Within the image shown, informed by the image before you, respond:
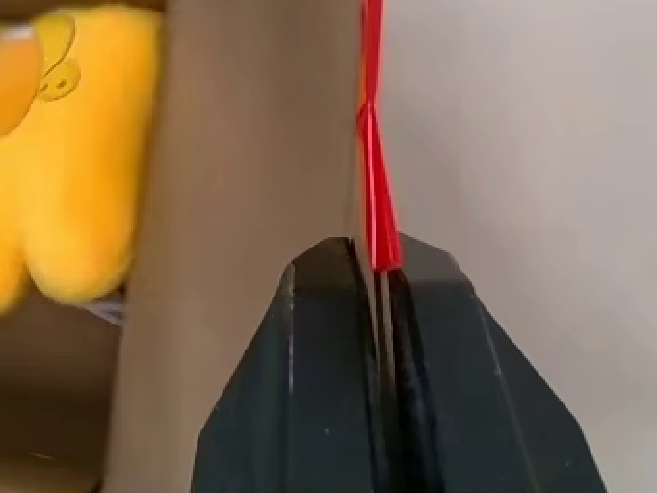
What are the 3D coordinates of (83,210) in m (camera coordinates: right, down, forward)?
(-0.065, -0.010, 0.206)

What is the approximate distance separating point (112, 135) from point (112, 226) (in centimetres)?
2.5

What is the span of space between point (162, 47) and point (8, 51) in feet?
0.143

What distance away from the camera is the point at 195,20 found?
0.661 ft

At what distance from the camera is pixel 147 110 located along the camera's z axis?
0.700 feet

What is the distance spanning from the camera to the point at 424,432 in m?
0.064

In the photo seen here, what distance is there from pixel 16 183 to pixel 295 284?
0.155 metres

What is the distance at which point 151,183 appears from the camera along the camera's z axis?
211mm

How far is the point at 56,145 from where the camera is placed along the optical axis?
20.5 centimetres

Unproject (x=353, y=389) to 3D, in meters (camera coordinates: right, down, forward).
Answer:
(0.002, 0.012, 0.065)

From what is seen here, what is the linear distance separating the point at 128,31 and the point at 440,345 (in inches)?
6.72

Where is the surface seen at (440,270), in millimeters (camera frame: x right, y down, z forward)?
(11, 2, 78)

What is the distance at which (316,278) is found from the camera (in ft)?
0.253

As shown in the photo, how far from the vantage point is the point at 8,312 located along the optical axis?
22.7cm

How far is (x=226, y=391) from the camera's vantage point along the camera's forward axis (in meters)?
0.068

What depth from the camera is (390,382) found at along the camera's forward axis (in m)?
0.070
